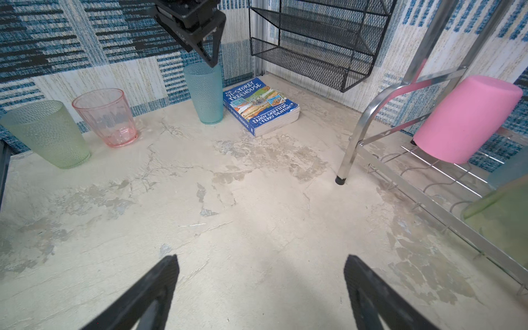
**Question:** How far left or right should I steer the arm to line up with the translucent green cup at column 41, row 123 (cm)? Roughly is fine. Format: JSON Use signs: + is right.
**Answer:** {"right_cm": -34}

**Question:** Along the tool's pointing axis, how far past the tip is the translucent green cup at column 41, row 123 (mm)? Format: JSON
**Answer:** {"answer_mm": 225}

